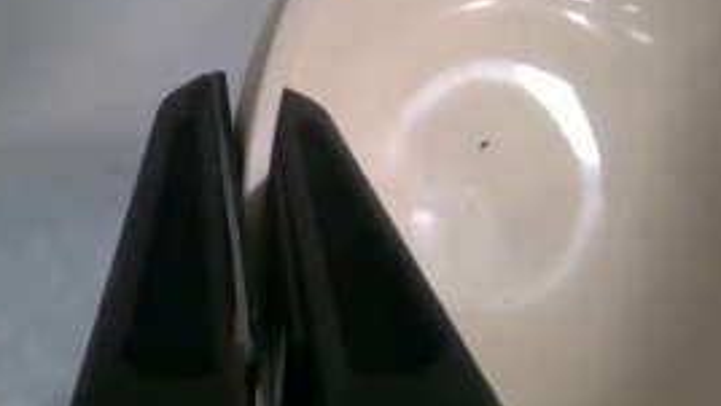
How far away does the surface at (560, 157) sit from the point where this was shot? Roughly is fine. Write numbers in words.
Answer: nineteen centimetres
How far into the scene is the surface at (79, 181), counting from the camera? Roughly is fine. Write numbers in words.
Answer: seventy-three centimetres
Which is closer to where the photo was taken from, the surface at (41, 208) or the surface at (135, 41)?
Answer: the surface at (135, 41)
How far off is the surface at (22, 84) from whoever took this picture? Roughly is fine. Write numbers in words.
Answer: forty-eight centimetres
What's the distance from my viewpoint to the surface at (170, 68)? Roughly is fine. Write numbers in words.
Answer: fifty-one centimetres
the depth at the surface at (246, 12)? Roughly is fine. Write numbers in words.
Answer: forty-six centimetres
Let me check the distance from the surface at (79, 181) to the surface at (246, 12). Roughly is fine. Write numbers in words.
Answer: thirty-three centimetres
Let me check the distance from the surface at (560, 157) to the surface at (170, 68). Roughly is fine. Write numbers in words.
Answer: thirty-seven centimetres
